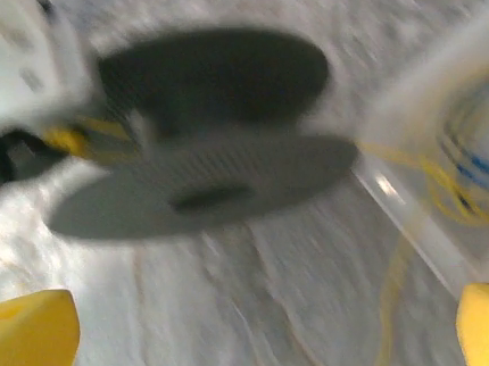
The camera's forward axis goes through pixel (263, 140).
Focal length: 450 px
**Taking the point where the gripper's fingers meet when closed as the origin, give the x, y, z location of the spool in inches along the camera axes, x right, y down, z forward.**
-1.2, -0.7, 5.3

